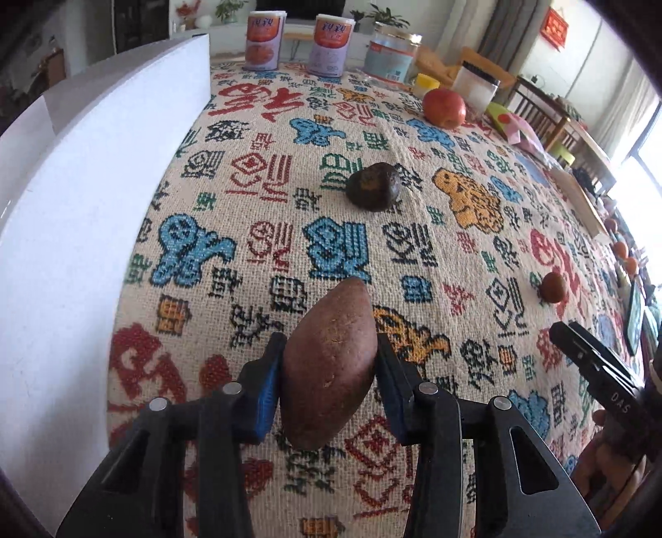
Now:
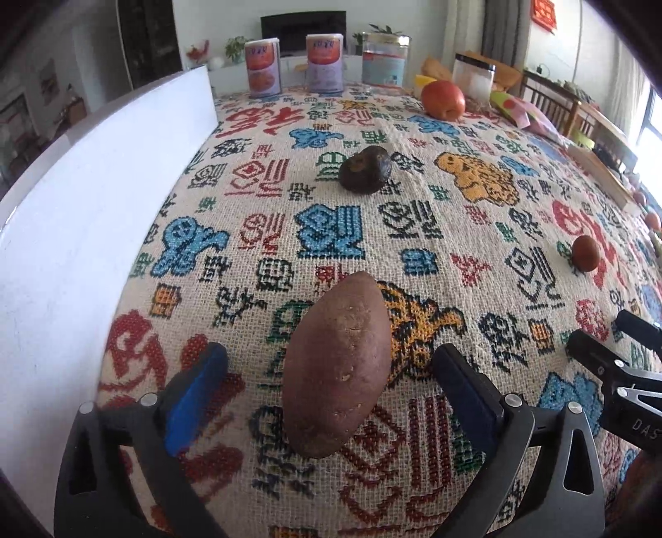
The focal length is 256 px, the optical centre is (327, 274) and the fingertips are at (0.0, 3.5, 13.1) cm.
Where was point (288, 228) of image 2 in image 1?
[297, 243]
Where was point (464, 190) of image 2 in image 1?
[457, 214]
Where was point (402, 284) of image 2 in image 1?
[402, 311]
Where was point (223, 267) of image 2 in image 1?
[233, 282]
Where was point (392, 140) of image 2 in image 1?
[393, 148]
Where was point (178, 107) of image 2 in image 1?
[176, 82]
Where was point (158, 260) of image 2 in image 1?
[157, 266]
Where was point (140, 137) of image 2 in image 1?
[135, 119]
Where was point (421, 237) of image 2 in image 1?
[419, 264]
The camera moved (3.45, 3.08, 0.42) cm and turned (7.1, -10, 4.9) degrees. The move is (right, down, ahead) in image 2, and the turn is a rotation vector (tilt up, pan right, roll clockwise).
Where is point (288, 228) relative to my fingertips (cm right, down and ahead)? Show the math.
Match in image 1: (297, 243)
Lens distortion: small
Without the rotation = (297, 243) rotated by (-7.1, 10, -4.9) degrees = (341, 276)
Shift in x = 341 − 288 = 53 px
Pixels from centre = 341 − 327 = 14 px
Depth = (focal length × move right − pixels from centre × move ahead) / shift = (256 × 3.45 − 14 × 0.42) / 53 = (883.2 − 5.88) / 53 = 877.32 / 53 = 16.6 cm
Right of the camera = (x − centre x) × depth / focal length = (288 − 327) × 16.6 / 256 = -2.5 cm
Down from the camera = (y − centre y) × depth / focal length = (228 − 274) × 16.6 / 256 = -3.0 cm
Offset = (right, down, depth) − fingertips = (-2.5, -3.0, 16.6) − (0.0, 3.5, 13.1) = (-2.5, -6.5, 3.5) cm
Would the fingertips close on that exact spot? no
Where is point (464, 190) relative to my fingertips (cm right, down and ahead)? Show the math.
Match in image 1: (457, 214)
Lens distortion: too large to triangulate
Estimated depth ≈ 19.1 cm
Right of the camera ≈ 11.9 cm
Down from the camera ≈ -7.3 cm
Offset = (right, down, depth) − fingertips = (11.9, -7.3, 19.1) − (0.0, 3.5, 13.1) = (11.9, -10.8, 6.0) cm
Would the fingertips close on that exact spot? no
